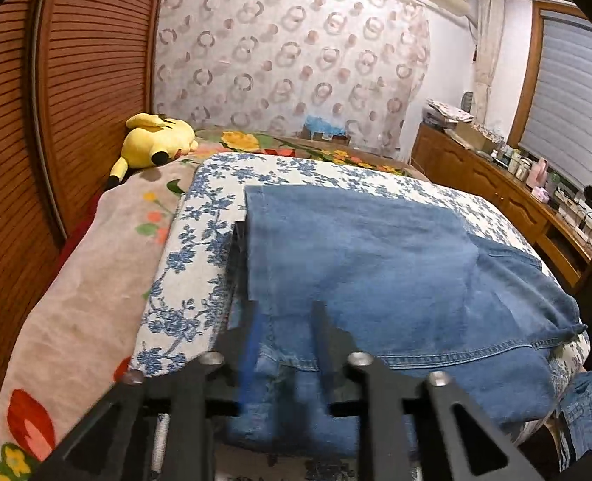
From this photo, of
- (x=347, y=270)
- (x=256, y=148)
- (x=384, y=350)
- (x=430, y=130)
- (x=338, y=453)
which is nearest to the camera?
(x=338, y=453)

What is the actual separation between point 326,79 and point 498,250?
185.2cm

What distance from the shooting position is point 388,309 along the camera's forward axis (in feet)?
0.589

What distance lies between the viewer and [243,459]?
0.104 metres

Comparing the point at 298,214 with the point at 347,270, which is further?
the point at 298,214

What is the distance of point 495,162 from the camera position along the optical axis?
4.582 feet

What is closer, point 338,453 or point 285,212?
point 338,453

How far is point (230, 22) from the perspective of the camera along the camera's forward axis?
4.353ft

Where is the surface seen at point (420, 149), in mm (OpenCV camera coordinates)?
(1075, -779, 2006)

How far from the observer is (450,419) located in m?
0.048

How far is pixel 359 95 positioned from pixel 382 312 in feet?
6.649

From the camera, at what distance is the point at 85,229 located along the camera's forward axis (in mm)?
538

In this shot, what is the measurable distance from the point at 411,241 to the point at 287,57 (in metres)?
1.865

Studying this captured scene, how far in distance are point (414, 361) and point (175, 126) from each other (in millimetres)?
1065

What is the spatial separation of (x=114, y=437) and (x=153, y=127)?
93.7cm

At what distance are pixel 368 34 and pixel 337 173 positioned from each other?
184.2 centimetres

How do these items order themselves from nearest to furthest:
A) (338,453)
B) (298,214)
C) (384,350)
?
(338,453), (384,350), (298,214)

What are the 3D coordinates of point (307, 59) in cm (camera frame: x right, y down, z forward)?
(9.8, -130.4, 158.6)

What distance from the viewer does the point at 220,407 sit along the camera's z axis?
64 mm

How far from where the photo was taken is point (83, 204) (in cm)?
55.5

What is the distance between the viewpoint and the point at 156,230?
554mm

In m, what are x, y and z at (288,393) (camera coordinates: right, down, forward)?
(-0.003, 0.079, 0.121)

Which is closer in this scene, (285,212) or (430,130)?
(285,212)
